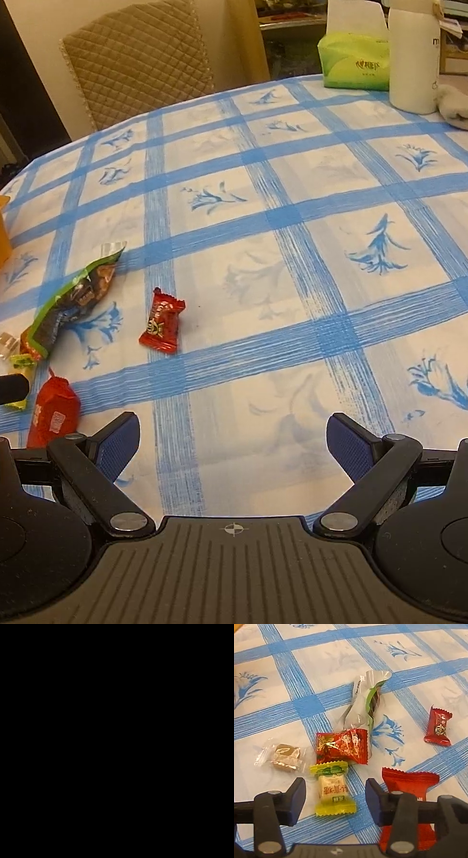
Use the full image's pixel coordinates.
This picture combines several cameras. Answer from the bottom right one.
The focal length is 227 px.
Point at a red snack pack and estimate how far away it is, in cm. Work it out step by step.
Pixel: (342, 748)
Edge pixels: (316, 746), (368, 746)
Size in the image = 368 - 316 = 52 px
Physical size ~ 4.5 cm
Depth = focal length * physical size / size in the image = 227 * 4.5 / 52 = 19.6 cm
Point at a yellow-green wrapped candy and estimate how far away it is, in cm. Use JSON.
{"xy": [333, 790], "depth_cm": 17.4}
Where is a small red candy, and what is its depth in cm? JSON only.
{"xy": [438, 726], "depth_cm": 21.8}
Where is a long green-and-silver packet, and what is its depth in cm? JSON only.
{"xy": [366, 696], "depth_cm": 21.7}
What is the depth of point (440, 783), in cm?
19.6
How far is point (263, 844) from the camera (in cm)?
6.1
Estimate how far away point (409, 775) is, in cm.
17.2
